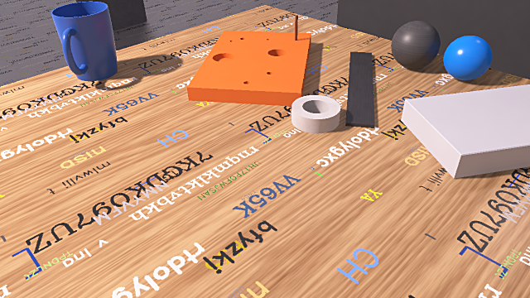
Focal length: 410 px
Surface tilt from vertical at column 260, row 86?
approximately 89°
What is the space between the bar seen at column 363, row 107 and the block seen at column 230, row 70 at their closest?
approximately 2 in
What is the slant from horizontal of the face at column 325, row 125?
approximately 90°
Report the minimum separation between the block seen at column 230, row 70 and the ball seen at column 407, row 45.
approximately 5 in
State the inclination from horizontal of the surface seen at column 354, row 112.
approximately 0°
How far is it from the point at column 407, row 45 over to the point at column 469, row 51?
approximately 3 in
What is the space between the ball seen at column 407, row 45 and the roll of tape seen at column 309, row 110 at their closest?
approximately 6 in
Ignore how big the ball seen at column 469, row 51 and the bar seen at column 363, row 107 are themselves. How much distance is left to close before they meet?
approximately 4 in
